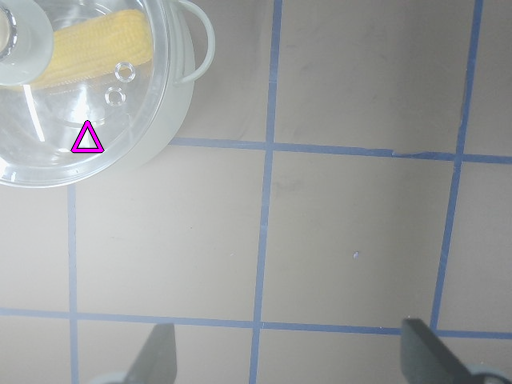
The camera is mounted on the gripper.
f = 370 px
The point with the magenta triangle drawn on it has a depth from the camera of thirty-nine centimetres.
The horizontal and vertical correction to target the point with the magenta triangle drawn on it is nineteen centimetres to the left and ten centimetres up.
